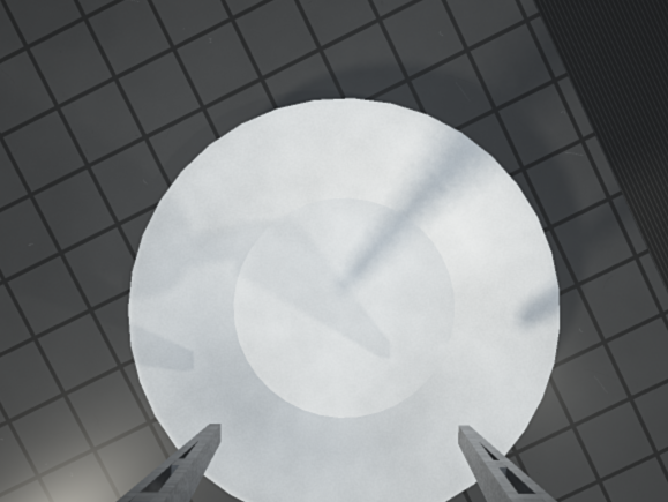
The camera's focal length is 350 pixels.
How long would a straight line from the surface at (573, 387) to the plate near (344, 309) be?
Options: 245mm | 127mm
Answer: 127mm
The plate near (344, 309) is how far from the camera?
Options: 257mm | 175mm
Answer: 175mm
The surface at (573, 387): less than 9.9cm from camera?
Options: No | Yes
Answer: No
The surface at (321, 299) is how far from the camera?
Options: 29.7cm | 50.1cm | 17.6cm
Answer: 17.6cm
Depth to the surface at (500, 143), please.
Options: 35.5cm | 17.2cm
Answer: 17.2cm
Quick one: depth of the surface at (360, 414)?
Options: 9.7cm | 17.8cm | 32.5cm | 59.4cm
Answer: 17.8cm
